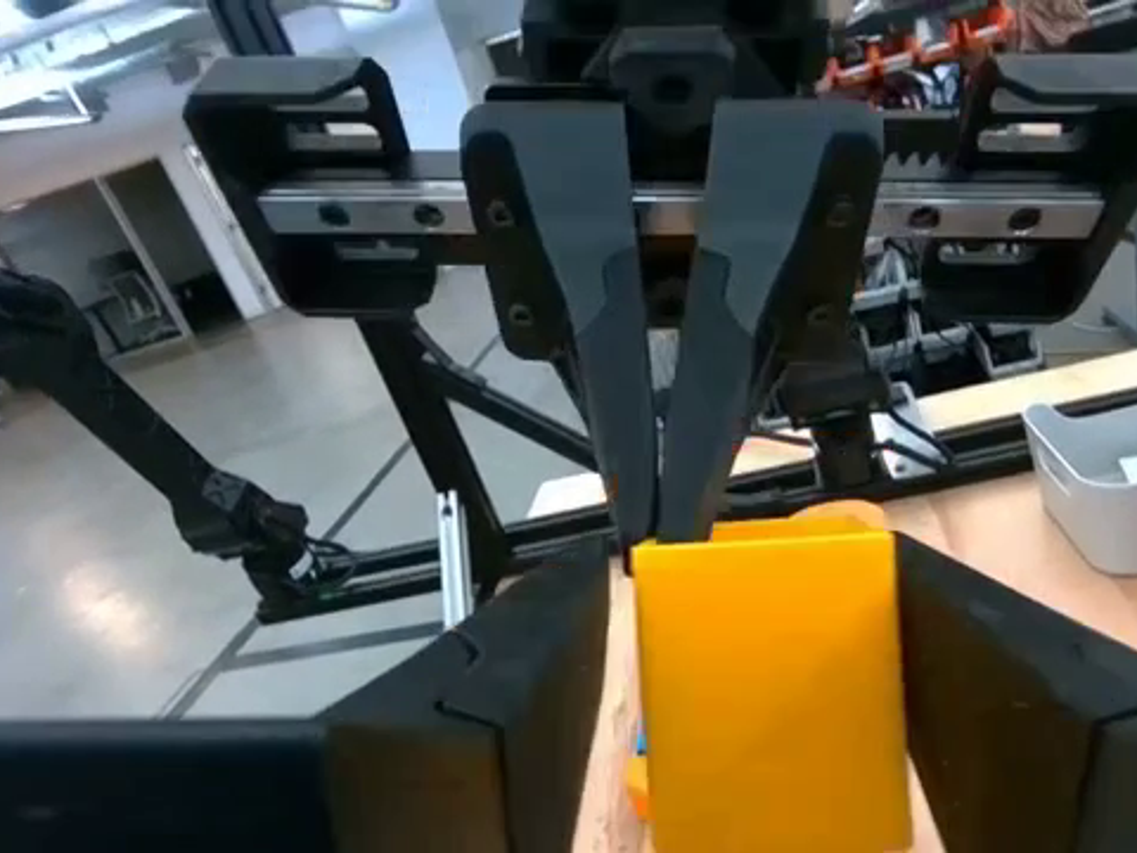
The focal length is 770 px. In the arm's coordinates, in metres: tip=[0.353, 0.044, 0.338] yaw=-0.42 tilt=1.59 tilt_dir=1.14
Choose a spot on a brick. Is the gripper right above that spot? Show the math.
Brick: at (763, 652)
Going straight down, the gripper lands at: (732, 561)
Gap right in the picture ≈ 0.002 m
Gap up in the picture ≈ -0.021 m
Picture right, in the arm's axes = (cos(yaw), sin(yaw)) = (cos(-0.42), sin(-0.42)) = (0.913, -0.408)
Picture up, in the arm's axes = (-sin(yaw), cos(yaw)) = (0.408, 0.913)
Move = gap right * picture right + gap up * picture up = 0.002 * (0.913, -0.408) + (-0.021) * (0.408, 0.913) = (-0.007, -0.020) m
Target = tip + move = (0.353, 0.044) + (-0.007, -0.020) = (0.346, 0.024) m
Distance to move = sqrt((-0.007)^2 + (-0.020)^2) = 0.021 m
Lined up (within 0.02 m)? 0.021 >= 0.02, so no
